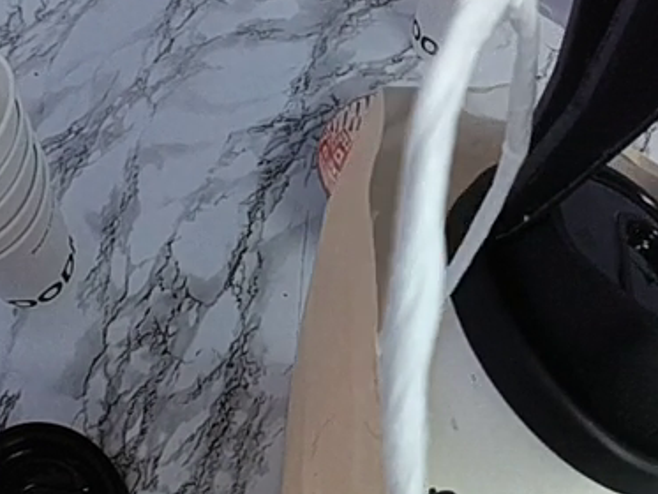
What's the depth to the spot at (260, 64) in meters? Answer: 0.481 m, roughly.
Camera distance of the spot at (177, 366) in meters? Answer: Roughly 0.377 m.
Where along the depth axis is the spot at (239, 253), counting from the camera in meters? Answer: Close to 0.413 m.
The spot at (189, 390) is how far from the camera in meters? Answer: 0.372 m or so.
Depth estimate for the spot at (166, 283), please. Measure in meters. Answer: 0.398 m, roughly.
